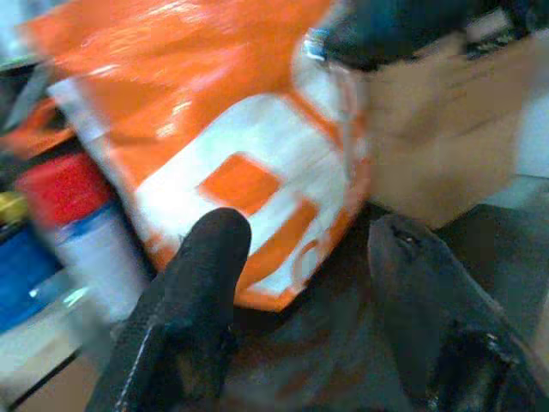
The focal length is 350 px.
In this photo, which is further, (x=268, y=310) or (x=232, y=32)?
(x=268, y=310)

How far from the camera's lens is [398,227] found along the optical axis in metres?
0.085

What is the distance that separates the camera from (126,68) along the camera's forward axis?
0.869ft

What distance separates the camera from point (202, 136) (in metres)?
0.290

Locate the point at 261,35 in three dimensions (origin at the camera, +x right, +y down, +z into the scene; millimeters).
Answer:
(-13, -148, 292)

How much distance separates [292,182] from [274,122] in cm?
6.2

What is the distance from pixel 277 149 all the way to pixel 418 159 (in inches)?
7.84

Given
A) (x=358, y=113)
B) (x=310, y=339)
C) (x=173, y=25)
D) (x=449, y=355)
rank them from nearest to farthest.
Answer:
(x=449, y=355)
(x=173, y=25)
(x=310, y=339)
(x=358, y=113)

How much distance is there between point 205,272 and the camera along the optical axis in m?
0.069

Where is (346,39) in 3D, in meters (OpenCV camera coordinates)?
(0.026, -0.065, 0.131)

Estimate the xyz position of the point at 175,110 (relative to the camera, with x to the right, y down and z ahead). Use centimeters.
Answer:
(-8.2, -8.1, 27.9)

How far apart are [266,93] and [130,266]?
0.801 ft

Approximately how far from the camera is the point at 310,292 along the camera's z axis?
40.7cm

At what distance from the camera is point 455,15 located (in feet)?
0.425

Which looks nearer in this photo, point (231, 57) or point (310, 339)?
point (231, 57)

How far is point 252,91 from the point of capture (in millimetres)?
301

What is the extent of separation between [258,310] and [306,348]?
0.254 feet

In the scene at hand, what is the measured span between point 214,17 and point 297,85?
9.6cm

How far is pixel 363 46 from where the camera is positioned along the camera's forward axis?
5.17 inches

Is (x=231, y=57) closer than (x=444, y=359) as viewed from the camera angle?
No

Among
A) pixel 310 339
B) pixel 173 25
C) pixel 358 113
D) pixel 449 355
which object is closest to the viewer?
pixel 449 355

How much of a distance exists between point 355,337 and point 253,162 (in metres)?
0.200

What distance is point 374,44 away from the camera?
5.15 inches
